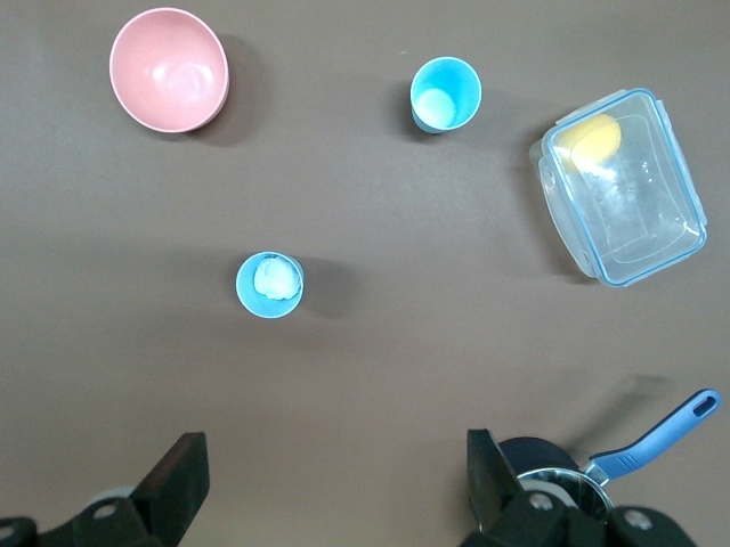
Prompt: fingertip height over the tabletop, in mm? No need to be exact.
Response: 423 mm

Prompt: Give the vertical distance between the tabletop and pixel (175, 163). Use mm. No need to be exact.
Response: 0 mm

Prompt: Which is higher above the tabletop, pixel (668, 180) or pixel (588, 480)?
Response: Pixel (588, 480)

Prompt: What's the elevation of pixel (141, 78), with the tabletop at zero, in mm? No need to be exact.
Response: 29 mm

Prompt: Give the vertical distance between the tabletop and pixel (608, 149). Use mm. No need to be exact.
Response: 53 mm

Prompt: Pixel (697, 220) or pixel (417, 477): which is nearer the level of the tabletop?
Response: Pixel (417, 477)

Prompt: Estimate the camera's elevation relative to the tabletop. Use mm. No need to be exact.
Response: 577 mm

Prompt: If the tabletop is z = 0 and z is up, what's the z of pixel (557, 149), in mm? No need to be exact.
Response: 64 mm

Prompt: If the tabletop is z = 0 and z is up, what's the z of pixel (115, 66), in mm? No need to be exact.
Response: 53 mm

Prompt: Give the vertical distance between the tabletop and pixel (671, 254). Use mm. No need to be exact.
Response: 59 mm

